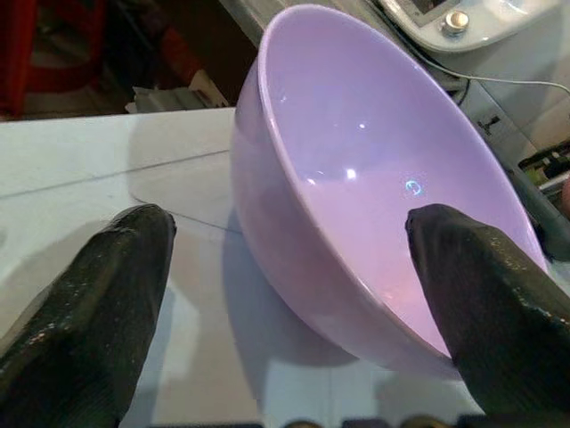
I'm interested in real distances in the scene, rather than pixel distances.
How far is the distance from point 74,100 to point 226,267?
976 mm

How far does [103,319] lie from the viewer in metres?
0.063

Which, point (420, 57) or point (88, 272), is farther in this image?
point (420, 57)

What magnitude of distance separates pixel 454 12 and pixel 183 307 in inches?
23.35

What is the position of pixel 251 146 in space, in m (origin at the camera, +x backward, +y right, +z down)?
(-0.100, -0.009, -0.017)

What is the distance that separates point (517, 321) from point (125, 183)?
5.14 inches

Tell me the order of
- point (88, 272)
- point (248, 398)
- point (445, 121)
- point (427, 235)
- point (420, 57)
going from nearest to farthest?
point (88, 272) < point (427, 235) < point (248, 398) < point (445, 121) < point (420, 57)

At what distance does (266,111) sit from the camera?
0.307ft

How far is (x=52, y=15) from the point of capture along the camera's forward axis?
83.4cm

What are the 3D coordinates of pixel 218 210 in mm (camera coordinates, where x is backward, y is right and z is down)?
(-154, -28, 1)

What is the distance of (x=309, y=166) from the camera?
19.0 centimetres

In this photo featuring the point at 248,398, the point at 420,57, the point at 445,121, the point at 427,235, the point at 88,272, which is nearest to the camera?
the point at 88,272

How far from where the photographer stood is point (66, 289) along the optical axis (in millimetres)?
62

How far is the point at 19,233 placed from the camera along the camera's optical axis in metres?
0.107

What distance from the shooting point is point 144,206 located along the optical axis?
0.093 m

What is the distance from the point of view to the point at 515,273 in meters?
0.065

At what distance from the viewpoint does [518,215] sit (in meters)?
0.175

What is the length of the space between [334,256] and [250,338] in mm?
58

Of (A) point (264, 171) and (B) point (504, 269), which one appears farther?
(A) point (264, 171)

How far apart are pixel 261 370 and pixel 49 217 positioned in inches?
3.38

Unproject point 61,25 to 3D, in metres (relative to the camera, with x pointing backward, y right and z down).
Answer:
(-0.847, -0.527, -0.432)

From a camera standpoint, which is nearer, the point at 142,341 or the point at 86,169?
the point at 142,341

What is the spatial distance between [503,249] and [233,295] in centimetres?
9.1
